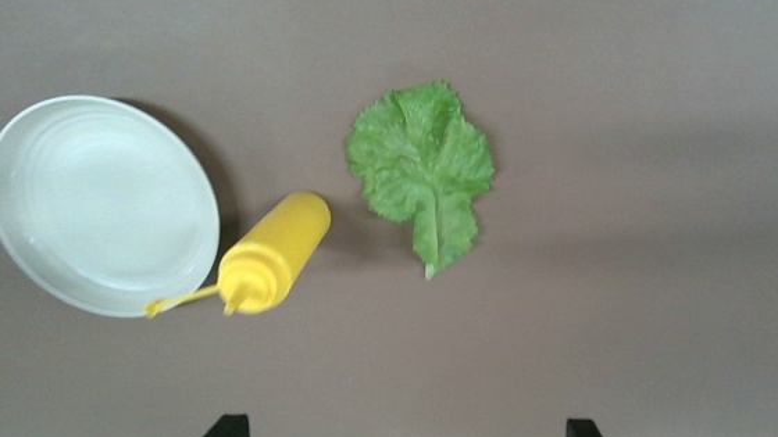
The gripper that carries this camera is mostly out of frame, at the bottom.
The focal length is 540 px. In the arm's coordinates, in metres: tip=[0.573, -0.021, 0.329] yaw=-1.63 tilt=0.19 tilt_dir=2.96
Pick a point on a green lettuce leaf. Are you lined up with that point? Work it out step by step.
Green lettuce leaf: at (421, 160)
Where the gripper would land: (439, 196)
Error right in the picture: about -0.015 m
Error up in the picture: about 0.031 m
Picture right, in the arm's axes = (cos(yaw), sin(yaw)) = (cos(-1.63), sin(-1.63)) = (-0.059, -0.998)
Picture up, in the arm's axes = (-sin(yaw), cos(yaw)) = (0.998, -0.059)
Move = error right * picture right + error up * picture up = -0.015 * (-0.059, -0.998) + 0.031 * (0.998, -0.059) = (0.032, 0.013) m
Target = tip + move = (0.573, -0.021) + (0.032, 0.013) = (0.605, -0.008) m
Distance to move = sqrt(0.032^2 + 0.013^2) = 0.035 m
Lined up (within 0.02 m)? 0.035 >= 0.02, so no
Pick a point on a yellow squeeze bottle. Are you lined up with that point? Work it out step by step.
Yellow squeeze bottle: at (260, 268)
Where the gripper would land: (439, 196)
Error right in the picture: about -0.111 m
Error up in the picture: about -0.015 m
Picture right, in the arm's axes = (cos(yaw), sin(yaw)) = (cos(-1.63), sin(-1.63)) = (-0.059, -0.998)
Picture up, in the arm's axes = (-sin(yaw), cos(yaw)) = (0.998, -0.059)
Move = error right * picture right + error up * picture up = -0.111 * (-0.059, -0.998) + (-0.015) * (0.998, -0.059) = (-0.008, 0.112) m
Target = tip + move = (0.573, -0.021) + (-0.008, 0.112) = (0.565, 0.091) m
Distance to move = sqrt((-0.008)^2 + 0.112^2) = 0.112 m
Lined up (within 0.02 m)? 0.112 >= 0.02, so no
